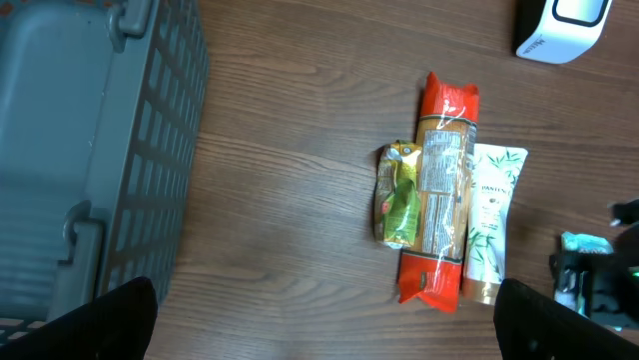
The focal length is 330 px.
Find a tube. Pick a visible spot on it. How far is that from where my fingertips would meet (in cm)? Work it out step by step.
Where the fingertips would meet: pixel (317, 295), depth ≈ 9.5 cm
Tube: pixel (500, 160), depth ≈ 44.1 cm
Ahead = object depth − fingertip depth = 44.1 − 9.5 = 34.6 cm
Right of the fingertips ≈ 24.6 cm
Down from the fingertips ≈ -6.1 cm
Total distance = √(ahead² + right² + down²) = √(34.6² + 24.6² + (-6.1)²) = 42.9 cm
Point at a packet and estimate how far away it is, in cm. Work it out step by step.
Pixel: (397, 203)
Edge pixels: (396, 248), (398, 141)
Size in pixels = √((398 − 396)² + (248 − 141)²) = 107 px
Real size ≈ 12.8 cm
Distance from the camera = focal length × real size / size in pixels = 330 × 12.8 / 107 = 39.5 cm
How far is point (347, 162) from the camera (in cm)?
44.5
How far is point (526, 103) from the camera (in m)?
0.481
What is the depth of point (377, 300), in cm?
43.2
